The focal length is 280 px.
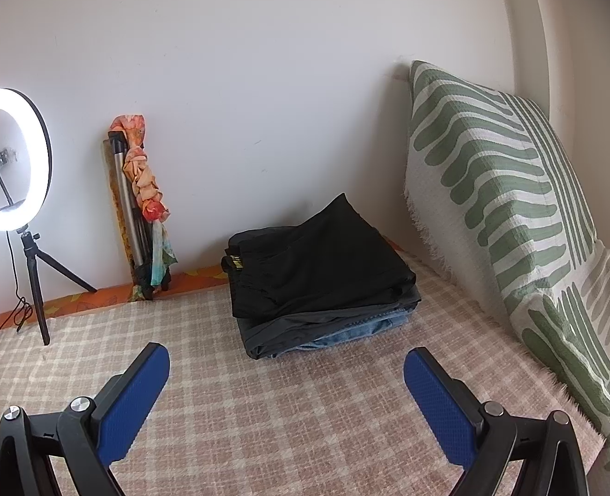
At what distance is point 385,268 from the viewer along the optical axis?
1.170ft

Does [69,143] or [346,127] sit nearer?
[69,143]

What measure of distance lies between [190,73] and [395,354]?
544mm

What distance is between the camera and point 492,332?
36.6 cm

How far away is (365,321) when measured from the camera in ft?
1.226

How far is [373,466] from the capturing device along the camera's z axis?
21.6cm

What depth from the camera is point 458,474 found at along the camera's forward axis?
7.46 inches

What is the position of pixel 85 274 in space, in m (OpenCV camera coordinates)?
(-0.463, 0.051, 0.470)

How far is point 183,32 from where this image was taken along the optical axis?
13.87 inches

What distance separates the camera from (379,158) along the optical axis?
603mm

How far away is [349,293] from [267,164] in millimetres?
311

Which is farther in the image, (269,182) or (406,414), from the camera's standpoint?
(269,182)

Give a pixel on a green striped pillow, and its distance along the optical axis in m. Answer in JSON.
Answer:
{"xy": [512, 238], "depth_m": 0.384}

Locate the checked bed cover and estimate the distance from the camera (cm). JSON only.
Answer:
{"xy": [282, 427], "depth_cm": 26.4}

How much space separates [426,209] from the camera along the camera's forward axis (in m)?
0.530

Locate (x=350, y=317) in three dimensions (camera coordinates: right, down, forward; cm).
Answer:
(5.7, 8.5, 34.3)

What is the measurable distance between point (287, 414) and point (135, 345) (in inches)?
10.07

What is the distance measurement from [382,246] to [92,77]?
562 mm

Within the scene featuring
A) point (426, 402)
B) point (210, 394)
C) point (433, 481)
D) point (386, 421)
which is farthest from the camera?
point (210, 394)
